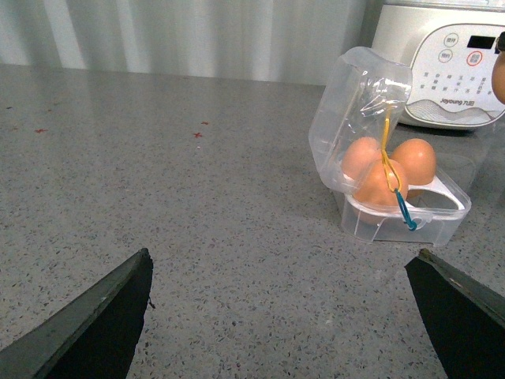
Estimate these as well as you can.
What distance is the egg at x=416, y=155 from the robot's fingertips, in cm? Approx. 23.5cm
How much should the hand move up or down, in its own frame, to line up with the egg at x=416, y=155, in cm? Down: 4.2cm
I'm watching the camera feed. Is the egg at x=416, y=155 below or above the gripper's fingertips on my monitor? Above
